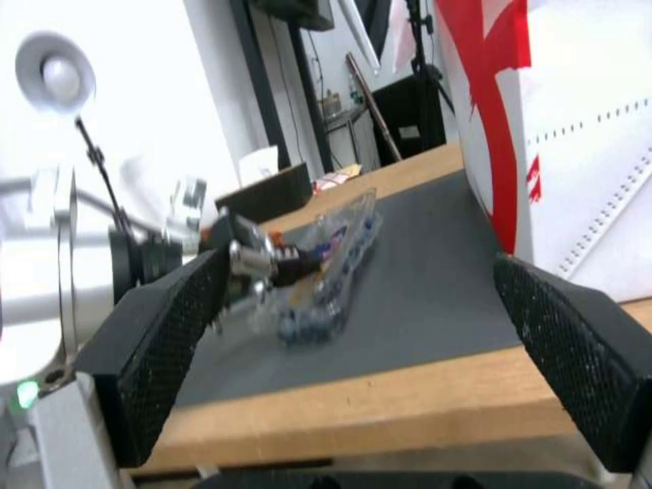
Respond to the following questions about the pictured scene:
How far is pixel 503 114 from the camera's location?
0.22m

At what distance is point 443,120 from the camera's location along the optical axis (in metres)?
2.28

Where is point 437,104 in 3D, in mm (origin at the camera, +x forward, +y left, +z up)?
(2133, -715, 710)

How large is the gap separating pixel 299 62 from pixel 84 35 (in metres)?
0.77

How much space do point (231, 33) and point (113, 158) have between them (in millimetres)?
462

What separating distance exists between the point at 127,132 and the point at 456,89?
97.8 cm

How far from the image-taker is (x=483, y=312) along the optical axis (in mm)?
259

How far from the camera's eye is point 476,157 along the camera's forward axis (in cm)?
30.3

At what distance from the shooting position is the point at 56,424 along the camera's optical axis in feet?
0.20

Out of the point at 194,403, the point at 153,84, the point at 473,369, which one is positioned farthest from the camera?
the point at 153,84

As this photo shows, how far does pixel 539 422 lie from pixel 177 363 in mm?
189

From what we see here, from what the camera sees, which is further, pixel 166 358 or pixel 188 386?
pixel 188 386

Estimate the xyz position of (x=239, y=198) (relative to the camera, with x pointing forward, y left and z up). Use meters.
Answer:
(0.823, 0.219, 0.097)

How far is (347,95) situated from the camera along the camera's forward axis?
105.20 inches

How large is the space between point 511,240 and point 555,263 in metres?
0.04

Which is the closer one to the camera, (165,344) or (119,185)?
(165,344)

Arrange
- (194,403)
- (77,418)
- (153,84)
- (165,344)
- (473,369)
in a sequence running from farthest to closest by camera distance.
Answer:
1. (153,84)
2. (194,403)
3. (473,369)
4. (165,344)
5. (77,418)

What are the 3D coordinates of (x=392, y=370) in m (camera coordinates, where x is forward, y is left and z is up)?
(0.247, -0.049, -0.068)

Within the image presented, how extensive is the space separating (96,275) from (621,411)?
0.965 feet

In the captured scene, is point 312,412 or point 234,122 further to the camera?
point 234,122

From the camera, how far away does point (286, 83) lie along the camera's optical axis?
1.25 metres

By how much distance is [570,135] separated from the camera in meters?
0.19

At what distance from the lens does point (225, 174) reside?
2.984ft
